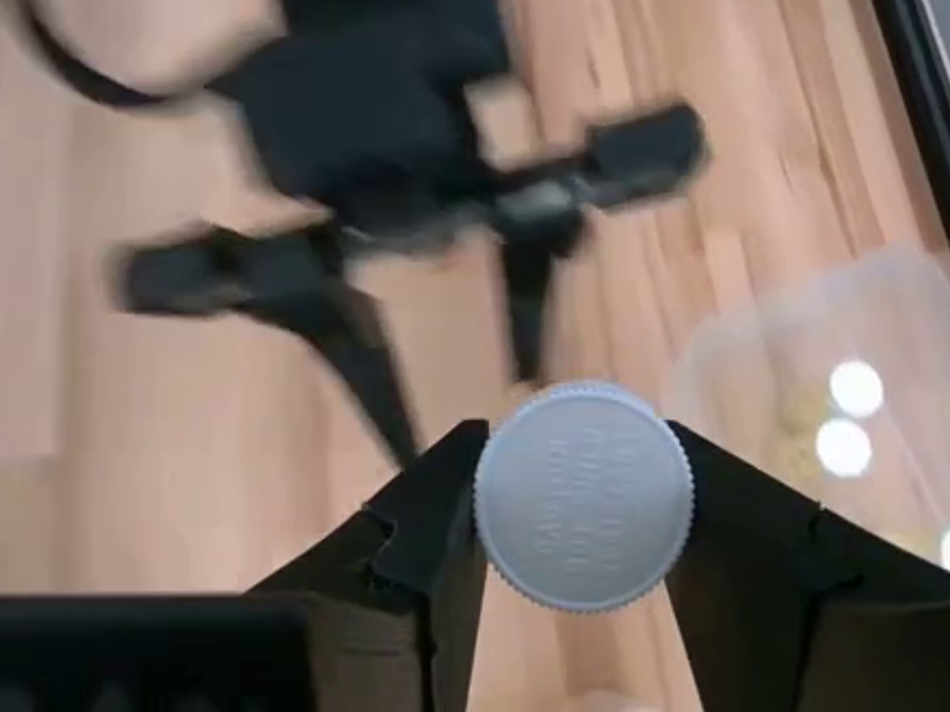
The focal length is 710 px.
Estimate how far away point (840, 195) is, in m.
0.440
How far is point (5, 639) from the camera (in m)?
0.034
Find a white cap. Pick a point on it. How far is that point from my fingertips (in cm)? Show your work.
Where the fingertips would meet: at (581, 447), depth ≈ 10.9 cm
White cap: at (585, 477), depth ≈ 8.1 cm
Ahead = object depth − fingertip depth = 8.1 − 10.9 = -2.8 cm
Right of the fingertips ≈ -0.2 cm
Down from the fingertips ≈ -0.1 cm
Straight-line distance = √(ahead² + right² + down²) = √((-2.8)² + (-0.2)² + (-0.1)²) = 2.8 cm
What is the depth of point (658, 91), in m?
0.452
